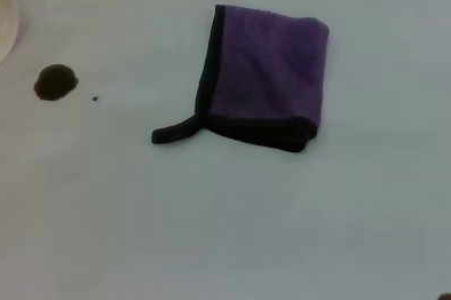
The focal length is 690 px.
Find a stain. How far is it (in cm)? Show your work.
Position in the image: (55, 83)
Opposite edges: (36, 92), (74, 71)
Size in pixels = √((74 − 36)² + (92 − 71)²) = 43 px
Physical size ≈ 3.5 cm
Depth = focal length × physical size / size in pixels = 690 × 3.5 / 43 = 56.2 cm
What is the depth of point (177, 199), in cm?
52.7
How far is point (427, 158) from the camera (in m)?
0.54
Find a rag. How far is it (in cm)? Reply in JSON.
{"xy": [264, 77], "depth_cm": 57.4}
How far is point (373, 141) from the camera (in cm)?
55.0
